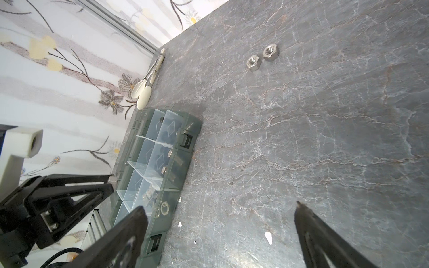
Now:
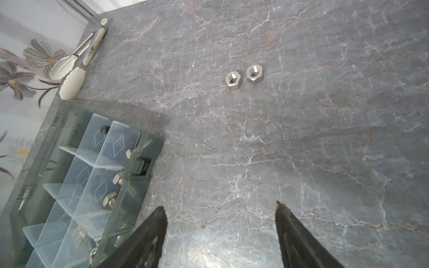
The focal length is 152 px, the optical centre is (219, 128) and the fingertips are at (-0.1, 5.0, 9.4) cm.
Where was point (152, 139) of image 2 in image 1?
[193, 122]
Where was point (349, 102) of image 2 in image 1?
[363, 51]
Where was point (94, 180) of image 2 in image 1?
[156, 157]
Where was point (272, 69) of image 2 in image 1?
[286, 45]
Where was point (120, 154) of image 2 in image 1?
[172, 136]
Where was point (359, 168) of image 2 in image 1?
[377, 109]
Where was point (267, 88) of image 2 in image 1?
[283, 61]
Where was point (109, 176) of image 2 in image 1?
[165, 152]
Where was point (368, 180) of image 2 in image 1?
[388, 117]
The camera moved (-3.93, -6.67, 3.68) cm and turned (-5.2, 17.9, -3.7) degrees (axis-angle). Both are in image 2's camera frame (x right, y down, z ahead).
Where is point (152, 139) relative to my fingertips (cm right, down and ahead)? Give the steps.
Match in image 1: (193, 122)
Lens distortion: small
Without the rotation = (193, 122) rotated by (5.2, -17.9, 3.7) degrees = (140, 103)
Shift in y = 103 - 139 = -36 px
Pixels from centre = 103 - 128 = -25 px
Depth = (focal length * move down - pixels from centre * move ahead) / shift = (152 * (-6.67) - (-25) * 3.68) / (-36) = (-1013.84 - (-92)) / (-36) = -921.84 / (-36) = 25.6 cm
Right of the camera ~ -11.3 cm
Down from the camera ~ 1.7 cm
Offset = (right, down, depth) - fingertips = (-11.3, 1.7, 25.6) - (-0.1, 5.0, 9.4) = (-11.2, -3.3, 16.2) cm
Between the fingers? no
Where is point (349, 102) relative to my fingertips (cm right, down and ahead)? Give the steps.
Match in image 1: (363, 51)
Lens distortion: small
Without the rotation = (363, 51) rotated by (5.2, -17.9, 3.7) degrees = (299, 58)
Shift in x = 299 - 349 = -50 px
Pixels from centre = 299 - 219 = 80 px
Depth = (focal length * move right - pixels from centre * move ahead) / shift = (152 * (-3.93) - 80 * 3.68) / (-50) = (-597.36 - 294.4) / (-50) = -891.76 / (-50) = 17.8 cm
Right of the camera ~ 15.2 cm
Down from the camera ~ -2.8 cm
Offset = (right, down, depth) - fingertips = (15.2, -2.8, 17.8) - (-0.1, 5.0, 9.4) = (15.3, -7.8, 8.4) cm
Between the fingers? no
